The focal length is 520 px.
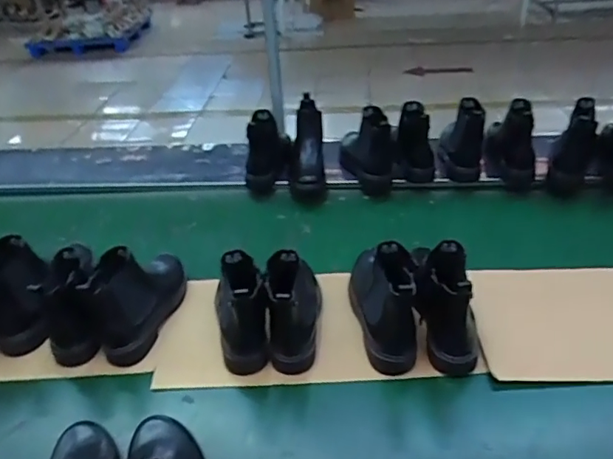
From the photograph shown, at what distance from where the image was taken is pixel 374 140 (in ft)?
3.94

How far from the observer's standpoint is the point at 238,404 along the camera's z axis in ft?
2.58

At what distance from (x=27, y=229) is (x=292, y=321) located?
83.5cm

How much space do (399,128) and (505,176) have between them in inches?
10.97

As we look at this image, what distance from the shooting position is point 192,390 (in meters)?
0.80

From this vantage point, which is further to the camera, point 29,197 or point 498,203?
point 29,197

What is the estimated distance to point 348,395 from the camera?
782 mm

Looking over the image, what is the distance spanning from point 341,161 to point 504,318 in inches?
21.06

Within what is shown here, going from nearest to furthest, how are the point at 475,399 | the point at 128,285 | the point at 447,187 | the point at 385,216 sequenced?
1. the point at 475,399
2. the point at 128,285
3. the point at 385,216
4. the point at 447,187

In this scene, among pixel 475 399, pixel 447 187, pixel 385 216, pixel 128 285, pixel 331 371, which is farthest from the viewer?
pixel 447 187

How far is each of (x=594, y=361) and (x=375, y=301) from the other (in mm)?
531

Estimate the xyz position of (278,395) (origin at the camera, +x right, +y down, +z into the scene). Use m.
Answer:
(-0.043, 0.253, 0.795)

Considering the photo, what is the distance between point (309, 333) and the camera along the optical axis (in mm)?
821

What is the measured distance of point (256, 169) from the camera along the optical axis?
4.143 feet

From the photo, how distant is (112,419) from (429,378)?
0.48 meters

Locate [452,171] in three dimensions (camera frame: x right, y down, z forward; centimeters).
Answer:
(34.0, -13.5, 121.4)

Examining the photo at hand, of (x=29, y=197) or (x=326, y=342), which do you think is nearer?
(x=326, y=342)

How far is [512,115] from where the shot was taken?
1203 mm

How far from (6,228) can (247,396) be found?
875mm

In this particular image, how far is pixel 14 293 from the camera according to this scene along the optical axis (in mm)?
849

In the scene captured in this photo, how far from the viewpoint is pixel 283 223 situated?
1.16 metres

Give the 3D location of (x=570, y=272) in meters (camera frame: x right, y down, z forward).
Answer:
(0.500, 0.082, 0.989)

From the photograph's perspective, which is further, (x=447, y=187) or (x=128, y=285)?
(x=447, y=187)
